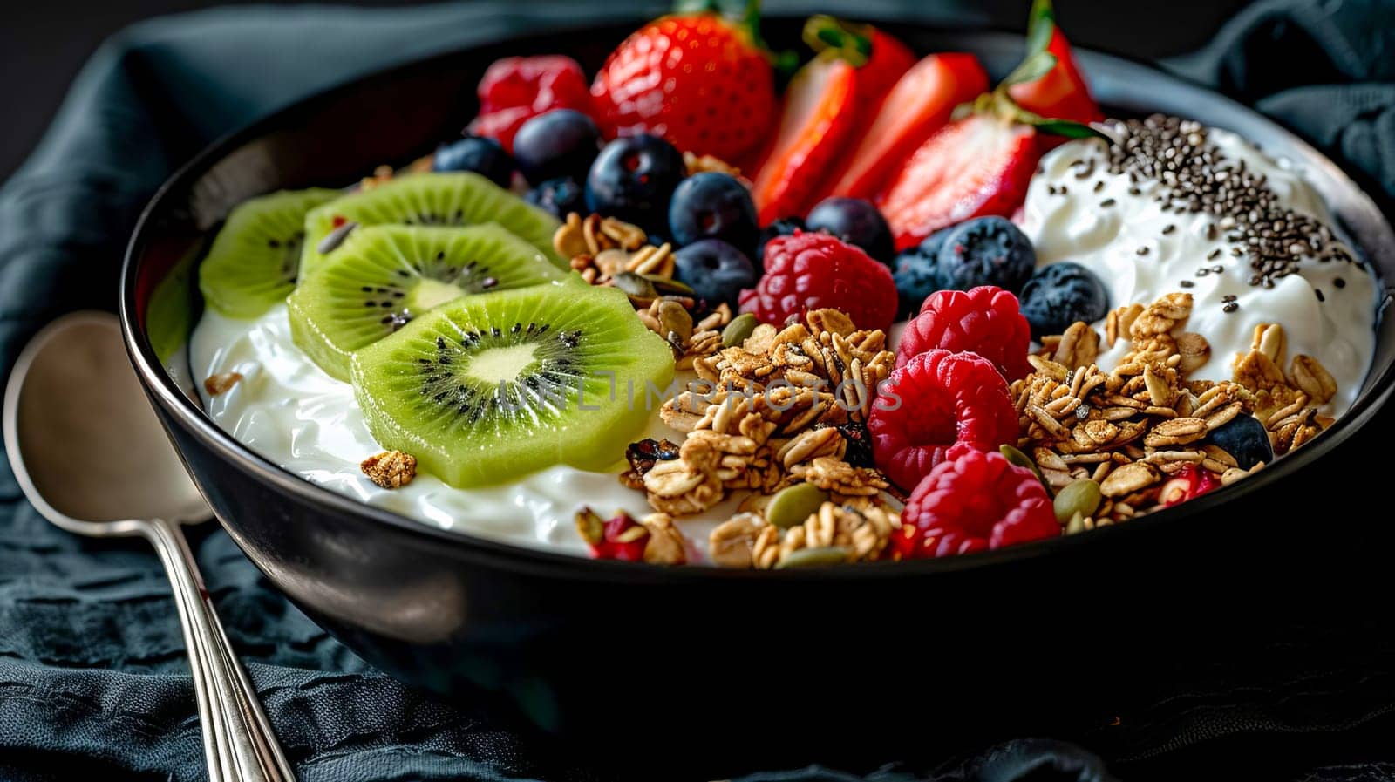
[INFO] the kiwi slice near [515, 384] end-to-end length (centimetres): 4.2
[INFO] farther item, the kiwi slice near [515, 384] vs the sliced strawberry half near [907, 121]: sliced strawberry half
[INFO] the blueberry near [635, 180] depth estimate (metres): 0.297
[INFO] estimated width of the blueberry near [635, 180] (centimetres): 1.6
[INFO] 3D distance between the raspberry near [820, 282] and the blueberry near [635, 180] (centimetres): 4.0
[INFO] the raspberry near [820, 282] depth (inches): 10.8
